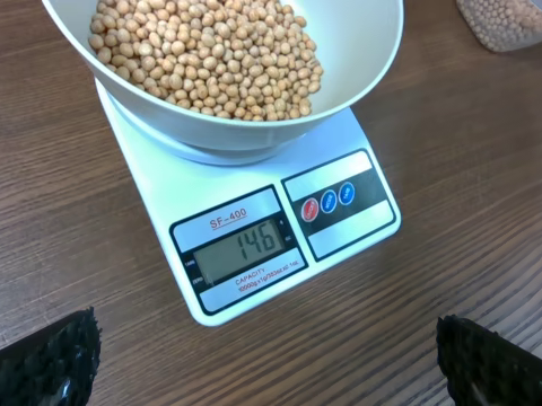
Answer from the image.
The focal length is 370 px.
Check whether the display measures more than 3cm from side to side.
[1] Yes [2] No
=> 2
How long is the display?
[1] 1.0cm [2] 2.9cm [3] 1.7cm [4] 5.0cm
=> 4
